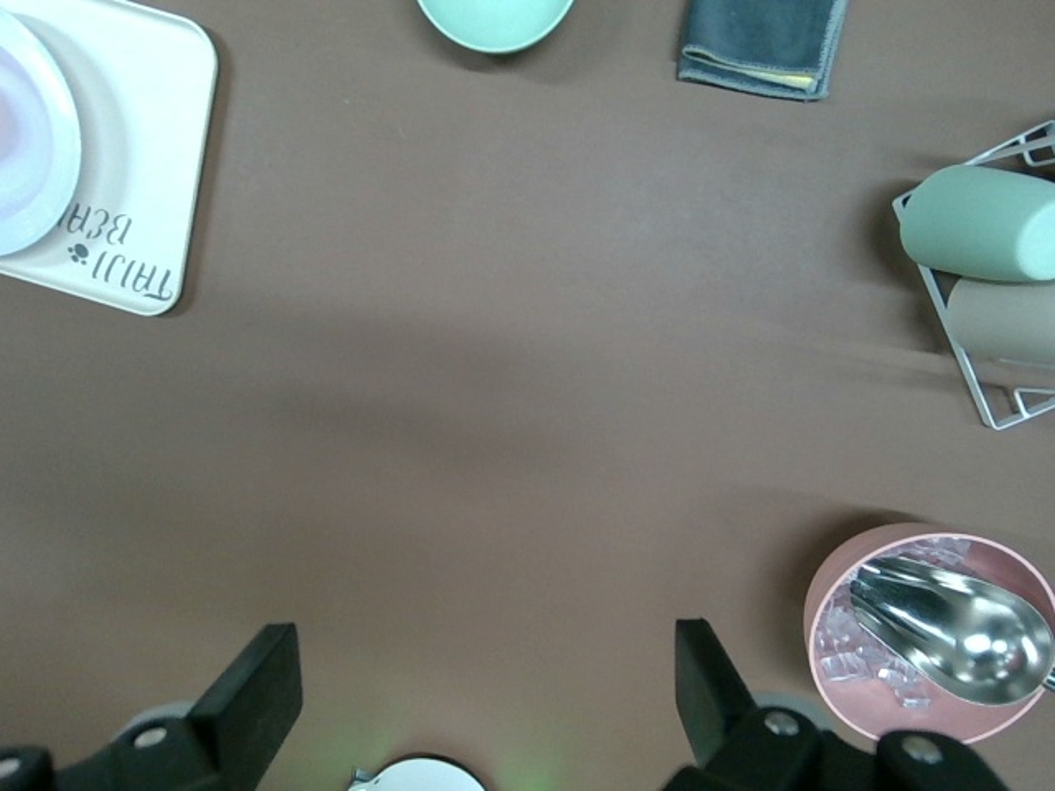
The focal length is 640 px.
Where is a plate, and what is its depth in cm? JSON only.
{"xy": [38, 114], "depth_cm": 57.9}
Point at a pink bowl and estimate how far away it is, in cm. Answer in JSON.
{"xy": [862, 704], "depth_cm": 56.4}
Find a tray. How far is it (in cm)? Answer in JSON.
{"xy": [137, 65], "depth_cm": 56.3}
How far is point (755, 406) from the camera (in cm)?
58.2
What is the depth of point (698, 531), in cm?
61.0
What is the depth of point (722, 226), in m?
0.554
